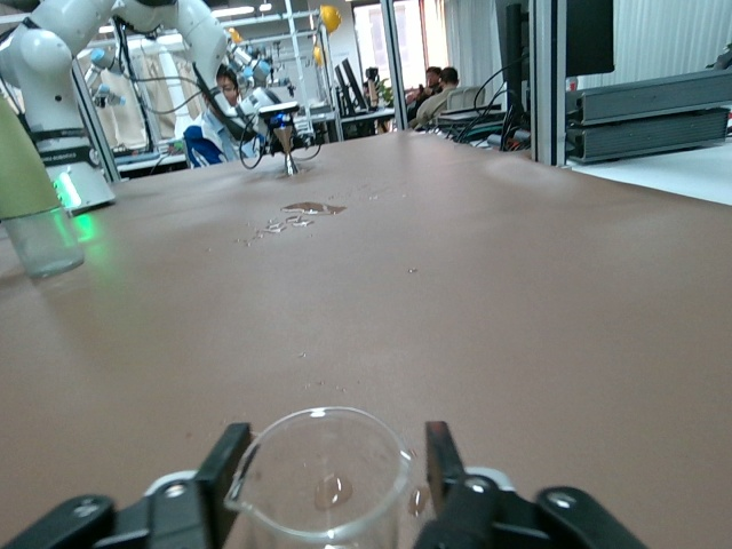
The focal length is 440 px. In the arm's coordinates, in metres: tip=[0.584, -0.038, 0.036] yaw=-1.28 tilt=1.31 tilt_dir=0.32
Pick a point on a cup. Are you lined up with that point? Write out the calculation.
Cup: at (321, 480)
Spot straight below the gripper: (357, 519)
Offset right in the picture ≈ -0.016 m
Offset up in the picture ≈ 0.023 m
Picture right, in the arm's axes = (cos(yaw), sin(yaw)) = (cos(-1.28), sin(-1.28)) = (0.287, -0.958)
Picture up, in the arm's axes = (-sin(yaw), cos(yaw)) = (0.958, 0.287)
Move = offset right × picture right + offset up × picture up = -0.016 × (0.287, -0.958) + 0.023 × (0.958, 0.287) = (0.017, 0.022) m
Goal = tip + move = (0.584, -0.038) + (0.017, 0.022) = (0.601, -0.016) m
Distance to move = √(0.017² + 0.022²) = 0.028 m
Lined up (within 0.02 m)? 0.028 ≥ 0.02, so no
